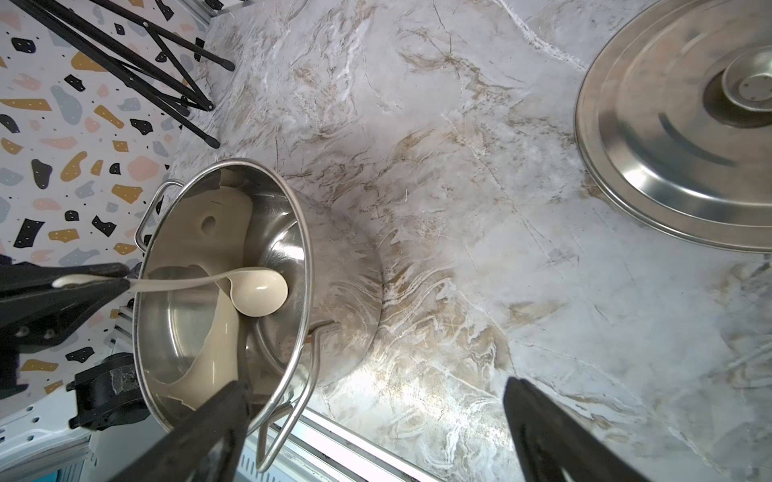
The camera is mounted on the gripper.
Check the wrist cam and decide if the hand goes up or down to aim at the steel lid located at (674,104). Up.
Is the steel pot located at (306,344) still farther away than 5 centimeters along the line the tool tip is pointing? Yes.
How far away is the spoon located at (258,285) from the hand's fingertips? 33.7 centimeters, roughly.
Relative to the gripper, how far over to the left or right is the steel pot located at (306,344)? Approximately 6.1 centimeters to the left.
Distance of the steel lid located at (674,104) from the lens? It's about 26.4 centimeters away.
